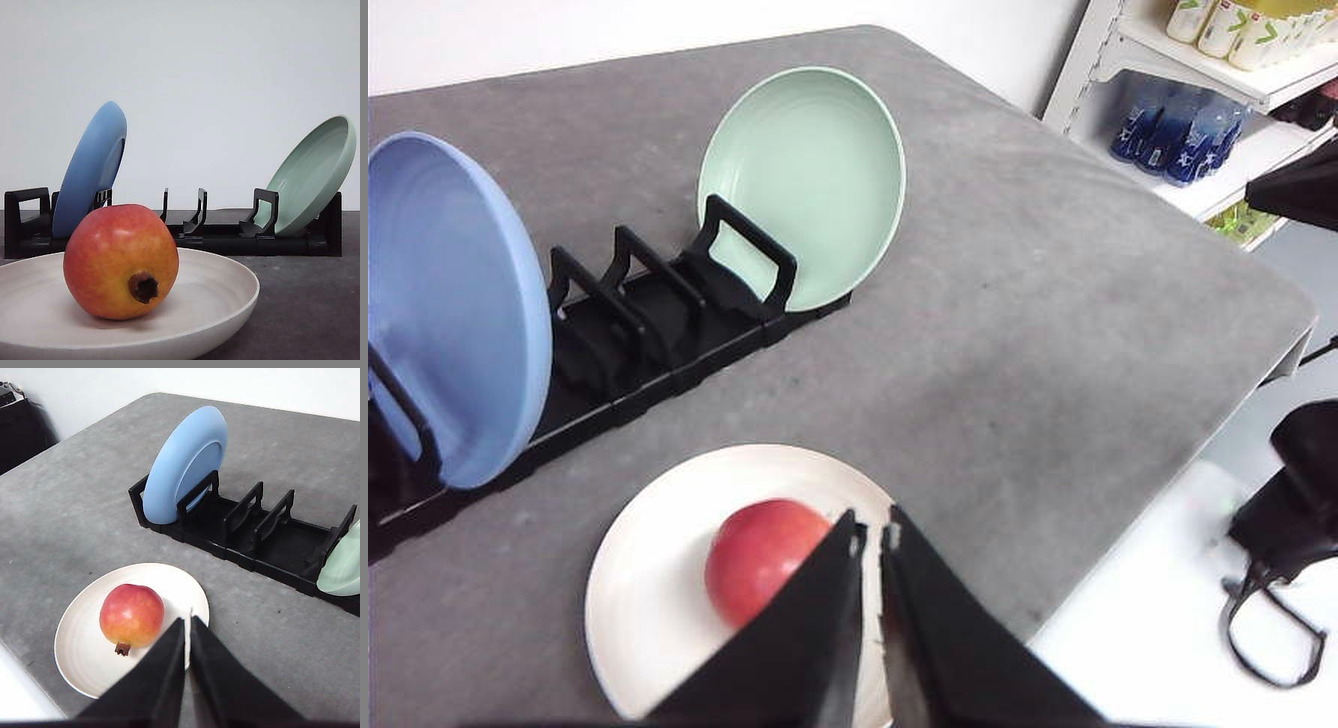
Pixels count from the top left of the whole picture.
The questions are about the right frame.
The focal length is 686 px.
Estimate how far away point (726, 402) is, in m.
0.53
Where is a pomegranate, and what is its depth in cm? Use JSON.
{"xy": [759, 556], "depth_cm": 37.9}
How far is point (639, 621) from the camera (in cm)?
39.6
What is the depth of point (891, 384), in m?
0.58
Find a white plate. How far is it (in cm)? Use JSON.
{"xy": [658, 568], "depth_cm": 42.1}
